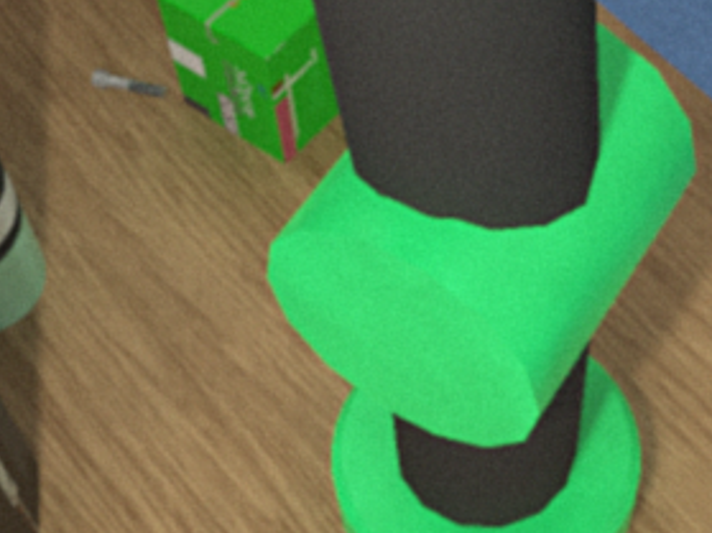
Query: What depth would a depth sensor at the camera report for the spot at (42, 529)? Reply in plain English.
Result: The z-distance from the camera to the spot at (42, 529) is 59.3 cm.
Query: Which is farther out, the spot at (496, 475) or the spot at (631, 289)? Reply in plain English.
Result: Of the spot at (496, 475) and the spot at (631, 289), the camera is farther from the spot at (631, 289).
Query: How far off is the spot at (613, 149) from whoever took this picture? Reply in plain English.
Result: The scene depth at the spot at (613, 149) is 41.1 cm.
